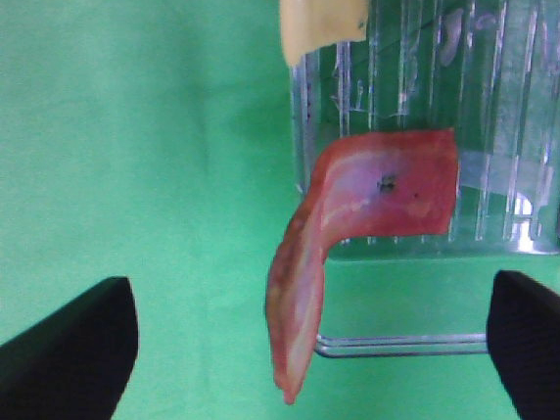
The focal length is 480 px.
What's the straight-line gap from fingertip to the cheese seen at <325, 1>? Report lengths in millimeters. Roughly 85 mm.
